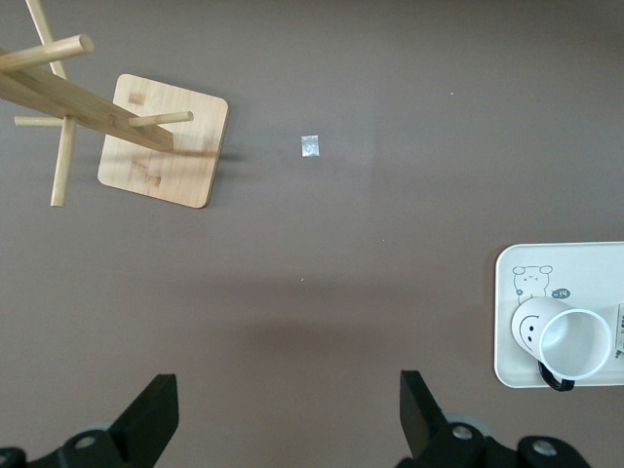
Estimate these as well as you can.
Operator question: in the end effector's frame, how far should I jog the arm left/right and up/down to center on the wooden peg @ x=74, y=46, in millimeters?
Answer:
128 millimeters to the left, then 167 millimeters up
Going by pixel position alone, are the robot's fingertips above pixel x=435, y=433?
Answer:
yes
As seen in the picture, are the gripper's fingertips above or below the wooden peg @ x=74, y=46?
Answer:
below
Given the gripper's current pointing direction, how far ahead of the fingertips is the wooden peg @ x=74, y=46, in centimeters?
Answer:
6.5 centimeters
